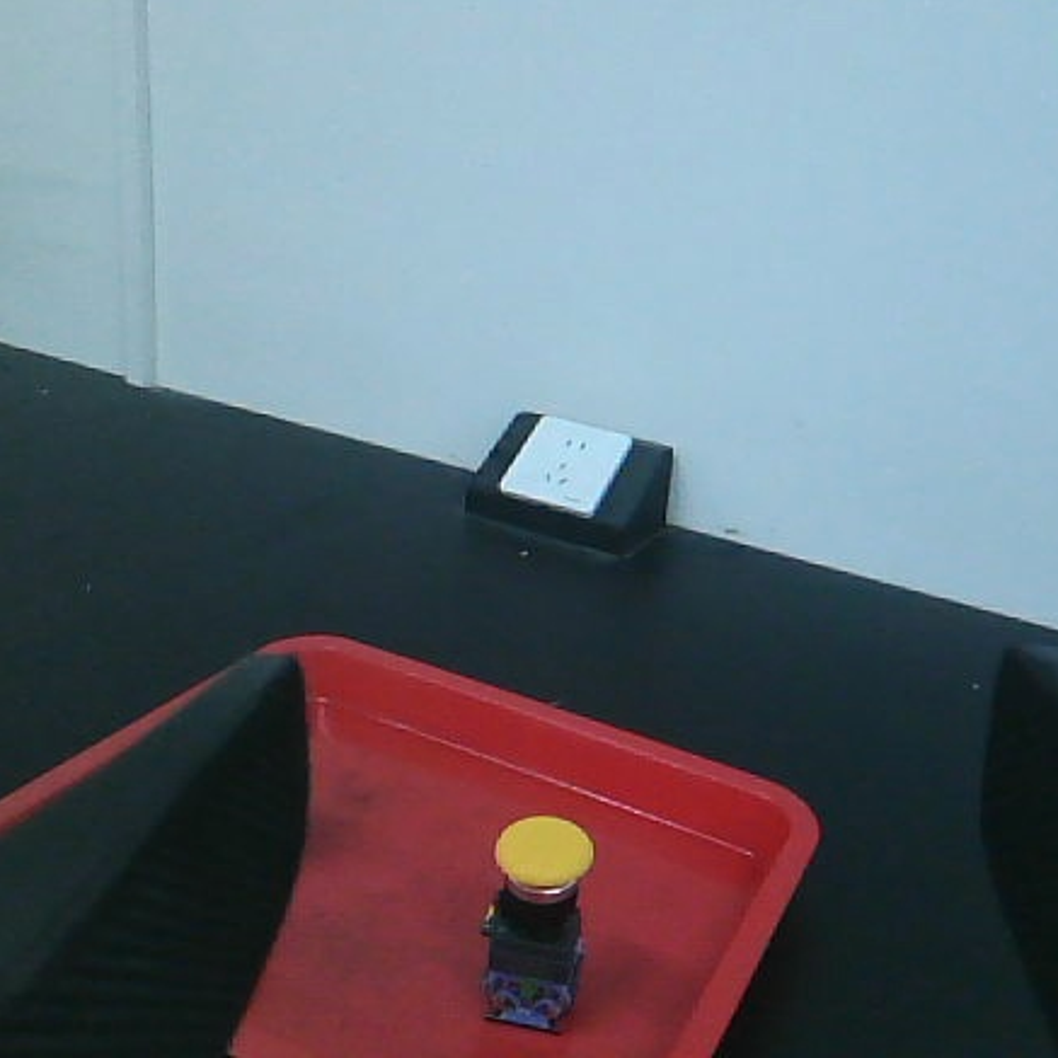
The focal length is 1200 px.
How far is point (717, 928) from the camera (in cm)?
55.5
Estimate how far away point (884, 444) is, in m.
0.926
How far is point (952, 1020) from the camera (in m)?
0.517
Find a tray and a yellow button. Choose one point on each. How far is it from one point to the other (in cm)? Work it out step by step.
Tray: at (429, 756), depth: about 65.9 cm
Yellow button: at (543, 851), depth: about 47.7 cm
Difference in the image plane: about 7.9 cm
Depth difference = 65.9 - 47.7 = 18.2 cm
Distance = sqrt(difference in the image plane^2 + depth difference^2) = sqrt(7.9^2 + 18.2^2) = 19.8 cm
